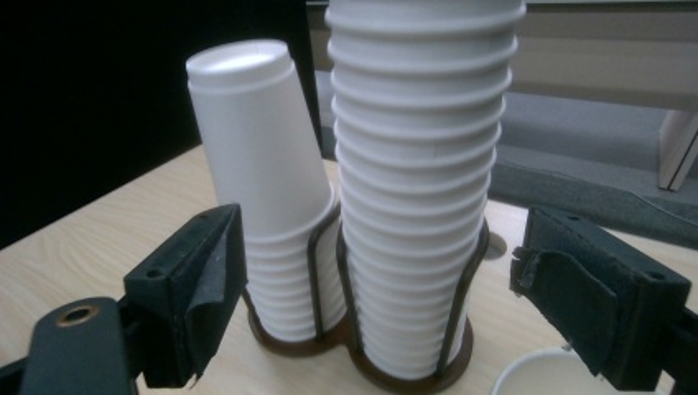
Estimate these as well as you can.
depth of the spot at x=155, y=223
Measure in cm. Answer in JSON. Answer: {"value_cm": 50.1}
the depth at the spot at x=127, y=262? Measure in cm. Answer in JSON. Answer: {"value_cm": 43.9}
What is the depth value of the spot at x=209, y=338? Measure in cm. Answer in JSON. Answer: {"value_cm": 7.2}
